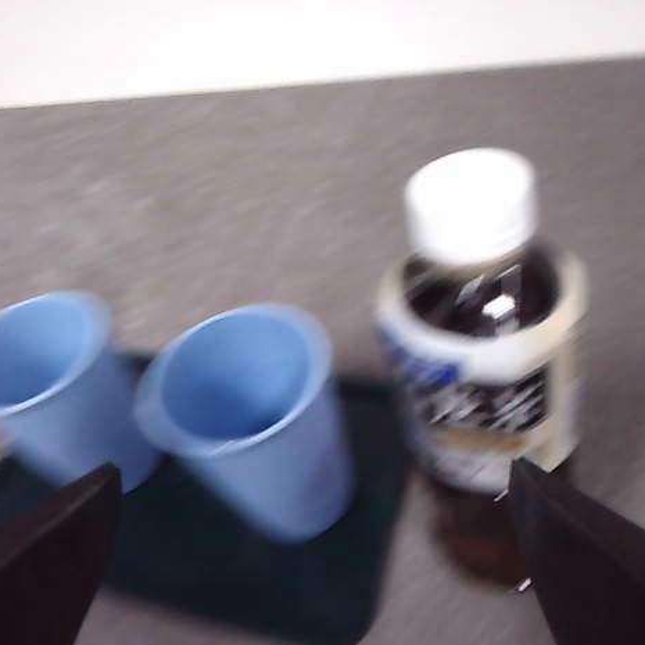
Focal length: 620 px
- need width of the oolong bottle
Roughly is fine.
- To fit around the oolong bottle, the fingers should spread 60 millimeters.
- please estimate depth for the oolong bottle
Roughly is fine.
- Along the camera's viewing axis, the oolong bottle is 178 millimeters out.
